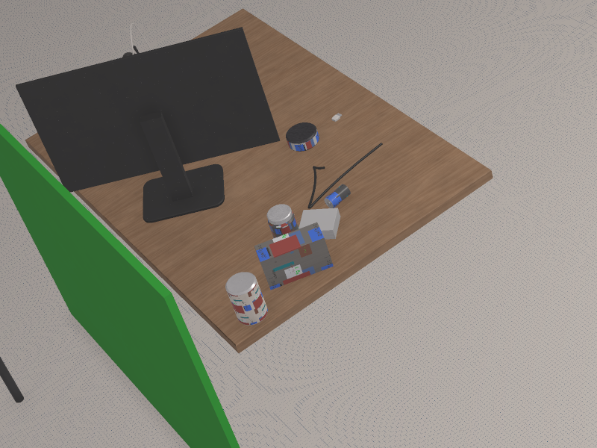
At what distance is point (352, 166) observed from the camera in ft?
11.870

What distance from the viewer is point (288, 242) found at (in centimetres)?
333.0

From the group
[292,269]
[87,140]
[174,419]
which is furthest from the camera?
[174,419]

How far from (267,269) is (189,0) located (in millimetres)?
2595

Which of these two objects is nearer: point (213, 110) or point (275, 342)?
point (213, 110)

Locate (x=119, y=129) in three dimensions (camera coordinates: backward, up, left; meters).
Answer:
(-3.557, 0.238, 0.452)

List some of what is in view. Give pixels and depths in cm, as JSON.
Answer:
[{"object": "box", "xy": [294, 255], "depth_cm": 332.1}]

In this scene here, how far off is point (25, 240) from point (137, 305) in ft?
5.053

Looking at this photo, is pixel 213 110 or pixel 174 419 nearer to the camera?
pixel 213 110

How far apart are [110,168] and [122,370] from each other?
0.841m

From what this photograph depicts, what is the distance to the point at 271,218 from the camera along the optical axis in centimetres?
336.5

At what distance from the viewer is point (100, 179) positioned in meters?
3.658

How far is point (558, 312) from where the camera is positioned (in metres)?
3.981

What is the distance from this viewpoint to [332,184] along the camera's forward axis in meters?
3.587

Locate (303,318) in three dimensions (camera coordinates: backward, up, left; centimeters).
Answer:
(-421.6, -28.2, -1.4)

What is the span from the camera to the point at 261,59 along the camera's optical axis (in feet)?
13.393

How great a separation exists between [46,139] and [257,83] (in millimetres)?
553

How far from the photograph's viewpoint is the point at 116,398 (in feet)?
13.670
